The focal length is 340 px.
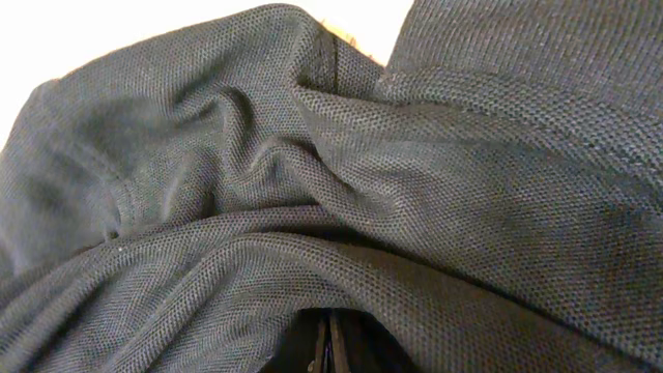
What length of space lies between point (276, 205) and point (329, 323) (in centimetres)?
4.3

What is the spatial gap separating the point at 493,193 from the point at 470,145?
0.043 feet

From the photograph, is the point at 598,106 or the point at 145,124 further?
the point at 145,124

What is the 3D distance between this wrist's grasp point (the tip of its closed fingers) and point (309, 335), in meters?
0.030

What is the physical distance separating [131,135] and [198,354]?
79 mm

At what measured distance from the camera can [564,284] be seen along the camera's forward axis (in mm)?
79

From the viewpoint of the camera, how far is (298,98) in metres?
0.095

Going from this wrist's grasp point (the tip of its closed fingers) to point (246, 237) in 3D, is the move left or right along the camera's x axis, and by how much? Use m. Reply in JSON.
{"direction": "left", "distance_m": 0.023}

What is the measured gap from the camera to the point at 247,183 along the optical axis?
0.106 meters

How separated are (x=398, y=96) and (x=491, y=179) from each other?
0.104 ft

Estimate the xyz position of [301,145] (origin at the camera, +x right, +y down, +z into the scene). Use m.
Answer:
(-0.008, -0.012, 0.102)

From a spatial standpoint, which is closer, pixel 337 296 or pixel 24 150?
pixel 337 296

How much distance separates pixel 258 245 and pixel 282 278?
1.1 cm

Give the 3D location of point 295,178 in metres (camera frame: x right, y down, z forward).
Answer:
(-0.010, -0.002, 0.102)

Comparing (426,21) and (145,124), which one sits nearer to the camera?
(426,21)

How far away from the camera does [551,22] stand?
79 millimetres

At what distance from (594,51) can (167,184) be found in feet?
0.419

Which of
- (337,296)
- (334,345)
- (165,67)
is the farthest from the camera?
(165,67)

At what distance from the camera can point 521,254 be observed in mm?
82

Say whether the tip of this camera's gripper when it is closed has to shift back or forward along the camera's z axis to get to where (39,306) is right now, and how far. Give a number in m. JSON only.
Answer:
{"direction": "forward", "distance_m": 0.024}

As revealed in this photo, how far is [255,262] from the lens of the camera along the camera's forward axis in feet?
0.317

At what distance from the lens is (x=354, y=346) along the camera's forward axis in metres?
0.061

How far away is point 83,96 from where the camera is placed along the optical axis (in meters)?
0.116

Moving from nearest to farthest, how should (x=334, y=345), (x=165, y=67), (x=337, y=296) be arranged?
(x=334, y=345) → (x=337, y=296) → (x=165, y=67)

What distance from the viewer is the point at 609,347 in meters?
0.075

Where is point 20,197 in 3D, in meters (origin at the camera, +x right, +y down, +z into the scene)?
(-0.118, 0.005, 0.128)

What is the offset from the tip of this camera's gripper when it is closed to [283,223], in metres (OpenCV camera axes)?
(-0.013, -0.024, 0.004)
